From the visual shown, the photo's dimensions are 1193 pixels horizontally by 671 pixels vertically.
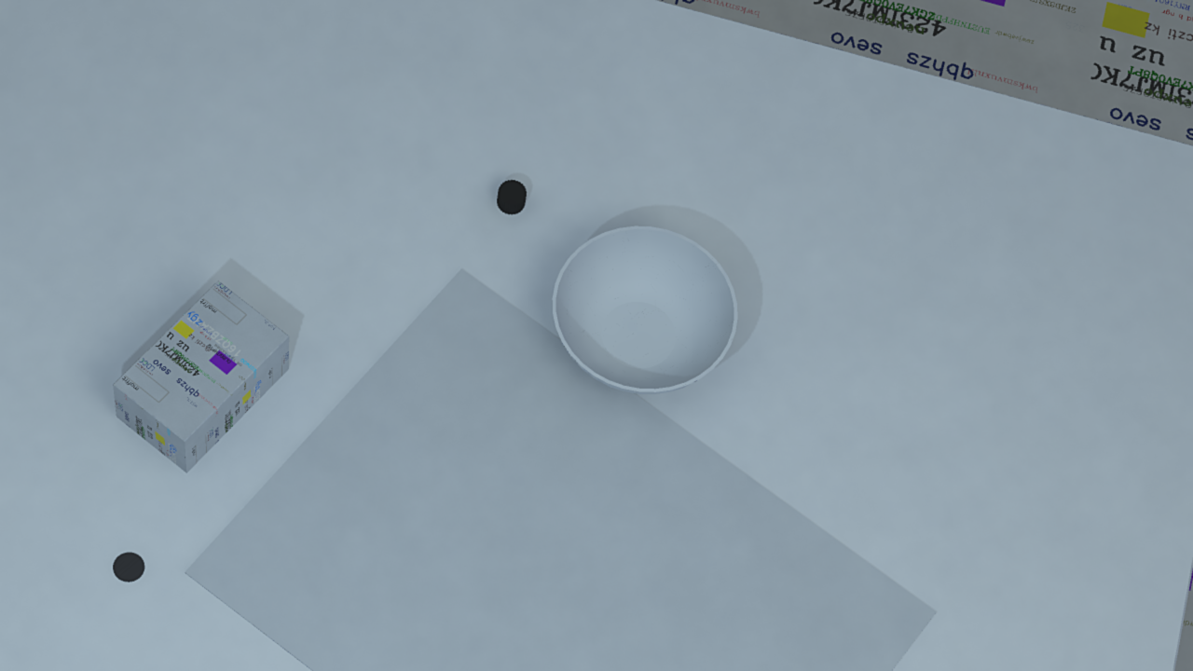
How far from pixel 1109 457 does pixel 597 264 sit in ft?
1.524

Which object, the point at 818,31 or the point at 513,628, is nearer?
the point at 513,628

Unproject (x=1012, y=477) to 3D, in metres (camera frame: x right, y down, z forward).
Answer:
(0.351, 0.120, 2.515)

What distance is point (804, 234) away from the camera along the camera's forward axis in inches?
102.42

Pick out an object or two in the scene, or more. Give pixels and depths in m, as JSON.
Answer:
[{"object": "box", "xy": [201, 376], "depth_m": 2.414}, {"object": "coin", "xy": [129, 567], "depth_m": 2.400}]

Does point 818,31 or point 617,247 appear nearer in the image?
point 617,247

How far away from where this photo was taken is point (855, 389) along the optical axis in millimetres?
2538

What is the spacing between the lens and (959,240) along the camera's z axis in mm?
2614

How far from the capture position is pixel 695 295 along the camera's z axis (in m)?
2.539

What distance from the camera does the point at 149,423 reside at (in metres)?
2.414

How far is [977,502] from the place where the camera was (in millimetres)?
2501

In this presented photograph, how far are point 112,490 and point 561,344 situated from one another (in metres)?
0.396

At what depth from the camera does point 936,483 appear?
2506 millimetres

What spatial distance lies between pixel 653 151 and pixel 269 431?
431mm

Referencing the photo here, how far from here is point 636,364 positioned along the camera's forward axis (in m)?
2.522

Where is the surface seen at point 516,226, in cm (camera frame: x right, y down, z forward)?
(-6.9, -9.4, 257.7)

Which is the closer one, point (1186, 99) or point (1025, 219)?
point (1025, 219)

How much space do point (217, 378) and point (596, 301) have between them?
338mm
